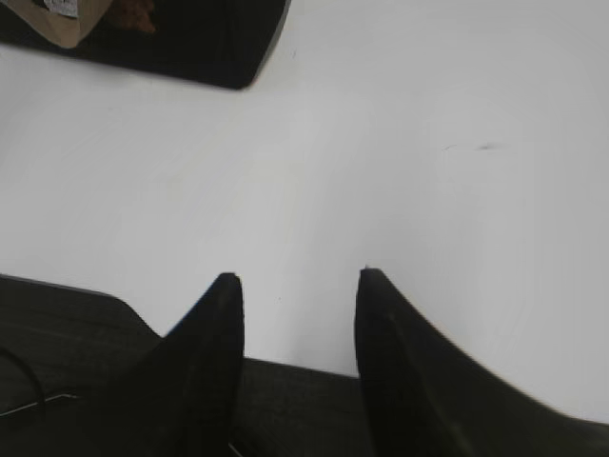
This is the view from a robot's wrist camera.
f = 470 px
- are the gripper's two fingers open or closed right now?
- they're open, with a clear gap between them.
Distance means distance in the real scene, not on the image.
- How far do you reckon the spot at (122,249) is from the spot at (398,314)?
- Approximately 28 centimetres
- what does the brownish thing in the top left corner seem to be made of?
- it looks like brown paper or thin cardboard.
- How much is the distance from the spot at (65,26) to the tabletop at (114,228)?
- Approximately 15 centimetres
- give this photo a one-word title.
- emptiness
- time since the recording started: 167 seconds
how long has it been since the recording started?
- it's been 167 seconds since the recording started.
